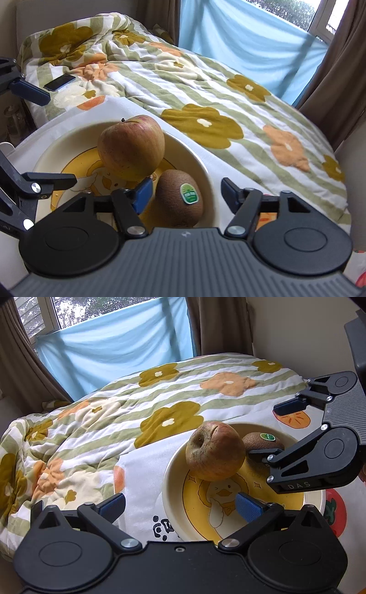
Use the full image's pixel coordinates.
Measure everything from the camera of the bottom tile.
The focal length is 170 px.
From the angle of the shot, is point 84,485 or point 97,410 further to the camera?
point 97,410

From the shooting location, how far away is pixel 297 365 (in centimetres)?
85.9

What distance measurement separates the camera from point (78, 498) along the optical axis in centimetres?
47.1

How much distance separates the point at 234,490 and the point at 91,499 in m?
0.439

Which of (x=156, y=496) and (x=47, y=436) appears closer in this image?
(x=156, y=496)

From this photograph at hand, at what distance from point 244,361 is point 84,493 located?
1178mm

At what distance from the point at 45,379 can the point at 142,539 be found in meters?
1.493

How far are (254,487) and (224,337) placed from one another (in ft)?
4.759

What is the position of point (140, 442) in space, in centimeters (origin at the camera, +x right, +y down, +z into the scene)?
(-14.4, -4.7, 60.1)

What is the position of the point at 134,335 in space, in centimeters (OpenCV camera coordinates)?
(-37.1, -98.0, 110.0)

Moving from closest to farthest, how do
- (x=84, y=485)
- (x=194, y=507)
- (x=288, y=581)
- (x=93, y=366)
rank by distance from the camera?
(x=288, y=581), (x=194, y=507), (x=84, y=485), (x=93, y=366)

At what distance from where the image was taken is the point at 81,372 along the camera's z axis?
1140 mm

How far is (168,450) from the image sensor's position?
27.5 centimetres

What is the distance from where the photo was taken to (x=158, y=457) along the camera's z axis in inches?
10.62

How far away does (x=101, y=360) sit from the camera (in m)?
1.146

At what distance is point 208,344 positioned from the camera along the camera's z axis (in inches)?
46.70

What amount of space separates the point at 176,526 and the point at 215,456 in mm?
79

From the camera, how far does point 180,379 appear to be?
89.3cm

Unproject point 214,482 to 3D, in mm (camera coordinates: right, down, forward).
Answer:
(44, 35, 215)

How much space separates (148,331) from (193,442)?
1390 millimetres

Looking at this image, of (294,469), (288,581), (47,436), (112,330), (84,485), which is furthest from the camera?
(112,330)

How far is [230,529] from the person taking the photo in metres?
0.169

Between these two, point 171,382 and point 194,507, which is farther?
point 171,382
